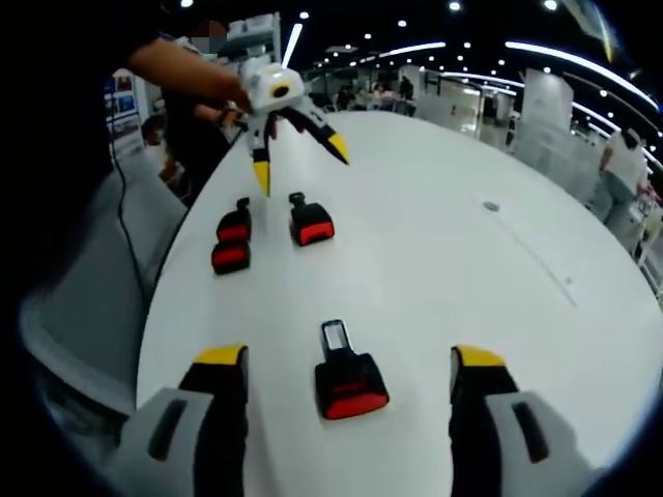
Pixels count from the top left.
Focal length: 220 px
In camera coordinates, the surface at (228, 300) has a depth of 22.6 centimetres.
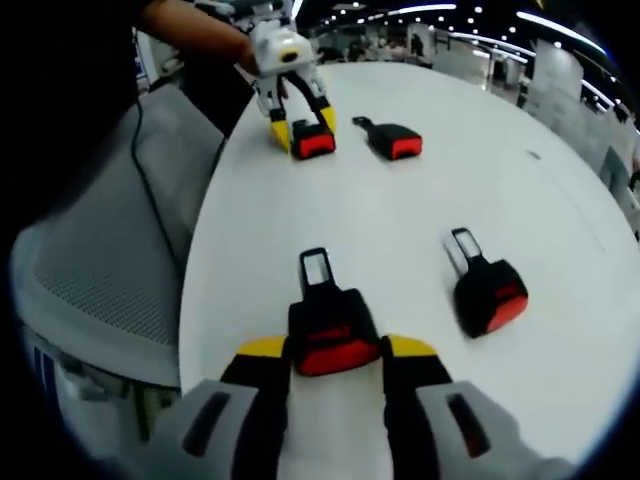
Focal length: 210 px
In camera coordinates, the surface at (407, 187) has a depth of 20.6 centimetres.
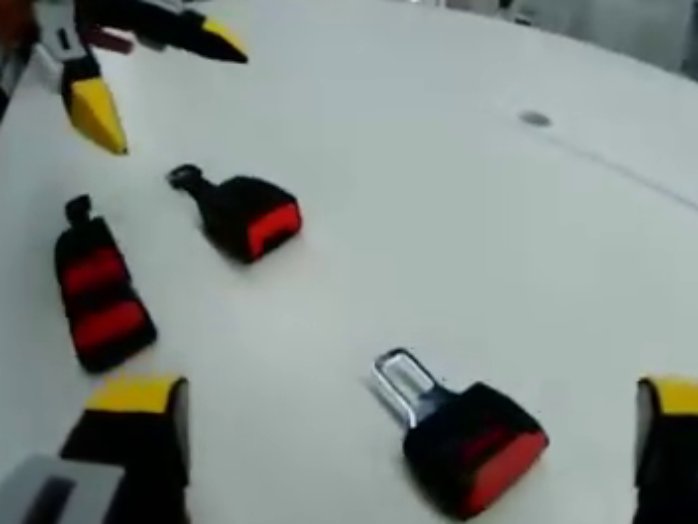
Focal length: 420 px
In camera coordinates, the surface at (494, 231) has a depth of 29.0 centimetres.
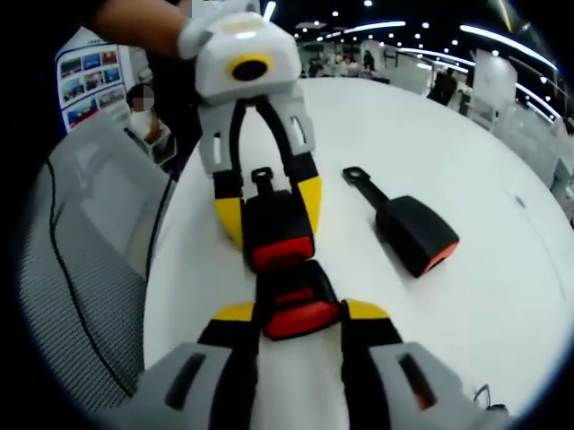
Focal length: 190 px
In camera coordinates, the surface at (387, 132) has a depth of 32.4 centimetres.
